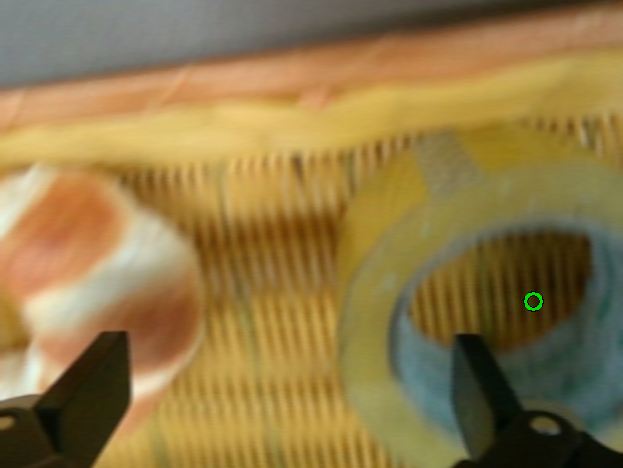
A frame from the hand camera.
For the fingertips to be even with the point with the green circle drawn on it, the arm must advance 0.046 m.
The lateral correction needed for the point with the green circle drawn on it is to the right.
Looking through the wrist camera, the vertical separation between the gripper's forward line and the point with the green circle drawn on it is 0.003 m up.
